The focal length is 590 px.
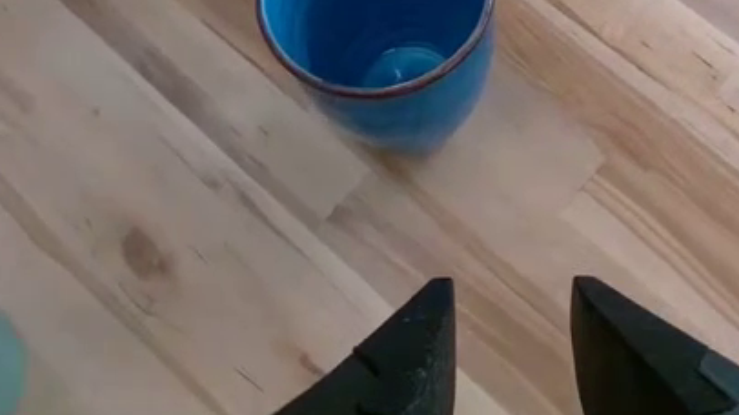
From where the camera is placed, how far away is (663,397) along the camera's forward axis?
0.064m

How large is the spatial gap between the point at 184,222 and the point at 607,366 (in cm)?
27.2

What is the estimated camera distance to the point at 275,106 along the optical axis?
327 millimetres

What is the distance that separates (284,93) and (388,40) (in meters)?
0.064

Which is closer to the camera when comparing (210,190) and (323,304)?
(323,304)

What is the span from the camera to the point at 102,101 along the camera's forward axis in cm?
34.8

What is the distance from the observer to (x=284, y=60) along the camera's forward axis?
0.699ft

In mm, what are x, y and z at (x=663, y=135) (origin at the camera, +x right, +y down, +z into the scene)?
(149, -37, 282)

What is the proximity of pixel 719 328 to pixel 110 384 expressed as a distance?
11.59 inches

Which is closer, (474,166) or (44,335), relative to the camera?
(474,166)

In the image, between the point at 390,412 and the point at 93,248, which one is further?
the point at 93,248

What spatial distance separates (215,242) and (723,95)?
0.271 m

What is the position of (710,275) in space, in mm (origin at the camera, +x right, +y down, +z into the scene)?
(163, 33, 263)

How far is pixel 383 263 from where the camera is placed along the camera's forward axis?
297mm

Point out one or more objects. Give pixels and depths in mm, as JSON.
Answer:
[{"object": "blue mug", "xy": [383, 8], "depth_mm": 281}]

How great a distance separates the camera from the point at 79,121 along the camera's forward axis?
34.8 centimetres

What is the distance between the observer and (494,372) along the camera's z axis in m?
0.274

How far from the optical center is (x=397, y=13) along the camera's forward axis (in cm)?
28.4
